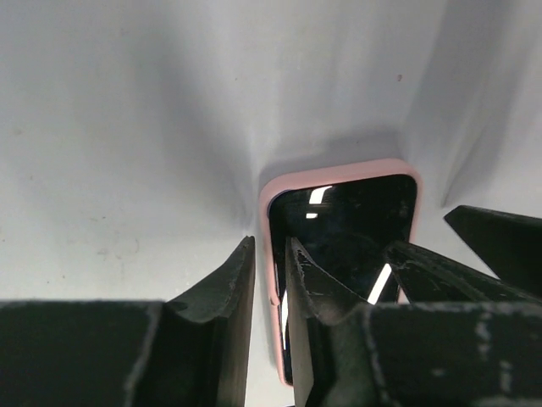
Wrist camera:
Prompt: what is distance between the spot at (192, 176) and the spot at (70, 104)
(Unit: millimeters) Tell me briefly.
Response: distance from the spot at (192, 176) to the spot at (70, 104) is roughly 49 millimeters

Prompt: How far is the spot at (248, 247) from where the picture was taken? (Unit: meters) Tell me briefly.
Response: The z-distance from the camera to the spot at (248, 247) is 0.132 meters.

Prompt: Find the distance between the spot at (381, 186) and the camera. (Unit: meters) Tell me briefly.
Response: The camera is separated from the spot at (381, 186) by 0.148 meters.

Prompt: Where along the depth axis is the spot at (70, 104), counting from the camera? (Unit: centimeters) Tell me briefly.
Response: Along the camera's viewing axis, the spot at (70, 104) is 11.5 centimeters out.

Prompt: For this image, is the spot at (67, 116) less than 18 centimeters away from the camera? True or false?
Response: True

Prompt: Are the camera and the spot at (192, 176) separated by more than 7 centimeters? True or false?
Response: True

